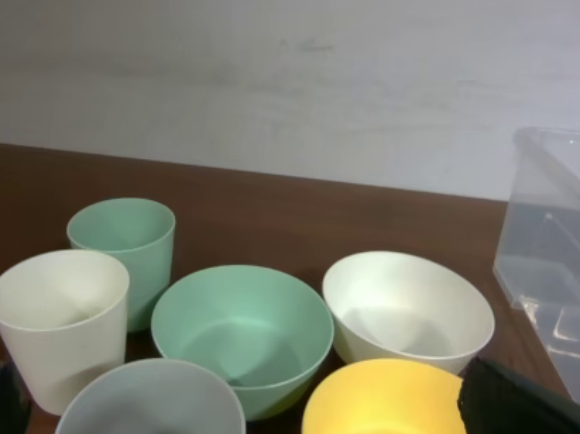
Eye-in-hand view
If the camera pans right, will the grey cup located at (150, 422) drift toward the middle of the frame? No.
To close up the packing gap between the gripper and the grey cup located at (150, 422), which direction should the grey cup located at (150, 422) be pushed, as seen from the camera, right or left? Right.
